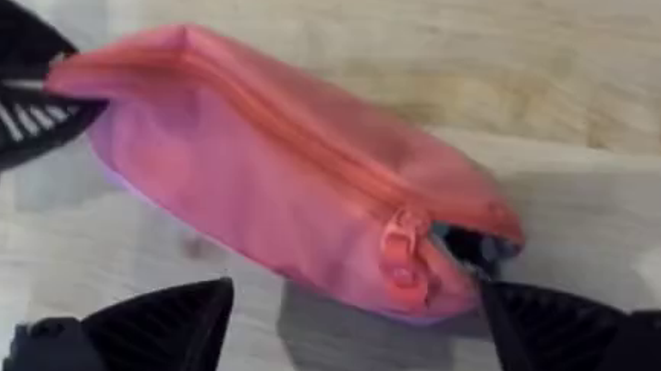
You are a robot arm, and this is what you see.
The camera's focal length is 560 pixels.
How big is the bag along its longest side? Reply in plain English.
I'd put the bag at 17.0 cm.
